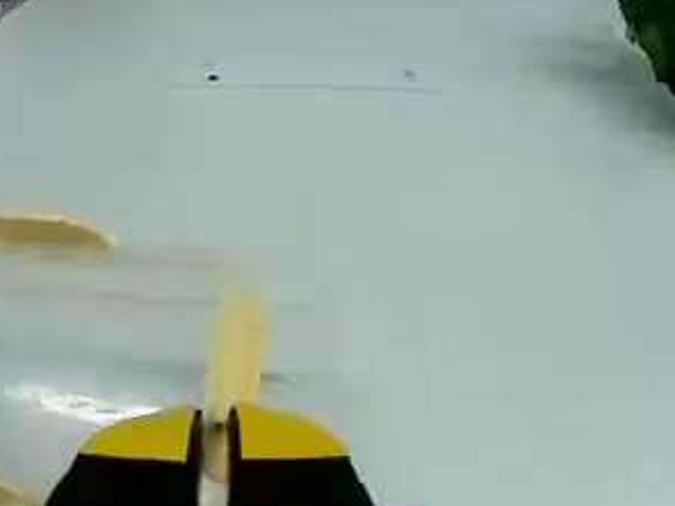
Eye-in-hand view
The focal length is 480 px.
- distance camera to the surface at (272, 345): 10.0 inches.
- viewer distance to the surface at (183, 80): 17.8 inches.
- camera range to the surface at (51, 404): 7.4 inches.
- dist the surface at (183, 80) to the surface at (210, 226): 8.9 inches.
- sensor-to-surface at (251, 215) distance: 12.7 inches.
